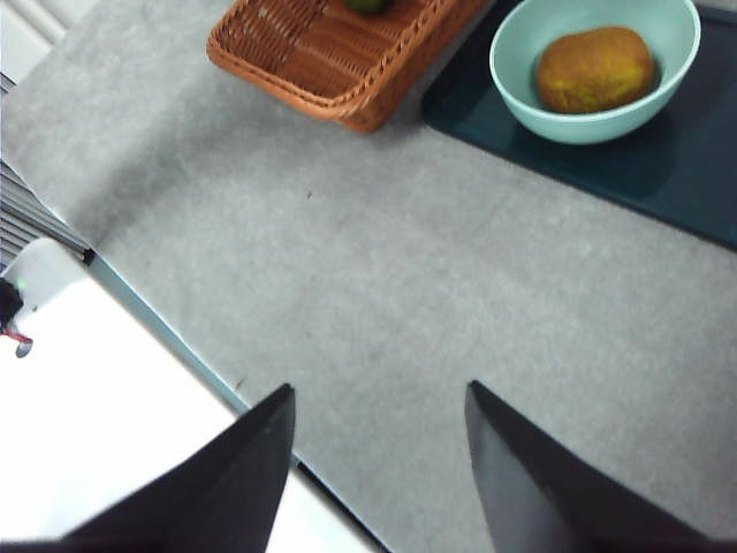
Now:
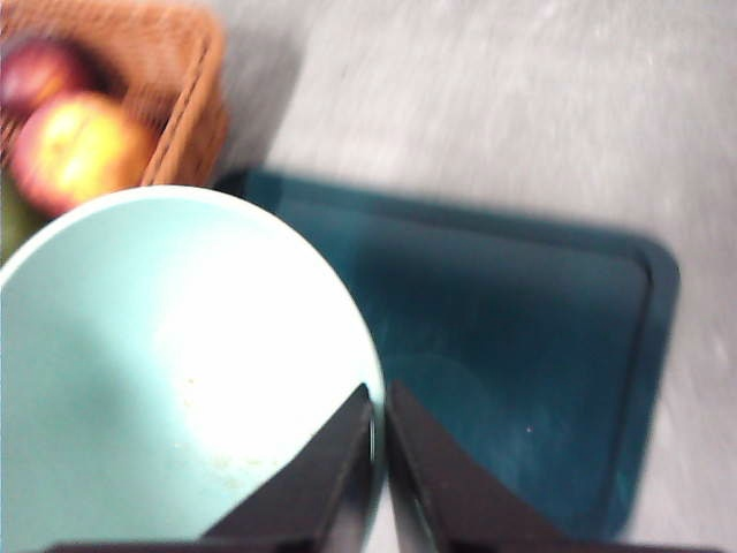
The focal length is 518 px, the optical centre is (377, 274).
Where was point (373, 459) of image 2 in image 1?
on the gripper
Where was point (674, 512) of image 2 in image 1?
out of view
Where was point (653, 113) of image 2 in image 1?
out of view
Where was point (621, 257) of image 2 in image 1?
out of view
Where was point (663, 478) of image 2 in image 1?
out of view
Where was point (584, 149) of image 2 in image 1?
out of view
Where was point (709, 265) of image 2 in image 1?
out of view
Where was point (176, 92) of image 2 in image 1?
out of view
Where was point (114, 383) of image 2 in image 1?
out of view
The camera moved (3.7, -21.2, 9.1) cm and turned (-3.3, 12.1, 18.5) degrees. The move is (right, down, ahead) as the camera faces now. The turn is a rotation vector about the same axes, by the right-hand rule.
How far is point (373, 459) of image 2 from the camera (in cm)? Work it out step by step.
Match in image 1: it moves with the camera, so can't triangulate
Depth: about 10.7 cm
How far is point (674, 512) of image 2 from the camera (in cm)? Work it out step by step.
Match in image 1: out of view, so can't triangulate
Depth: about 23.2 cm
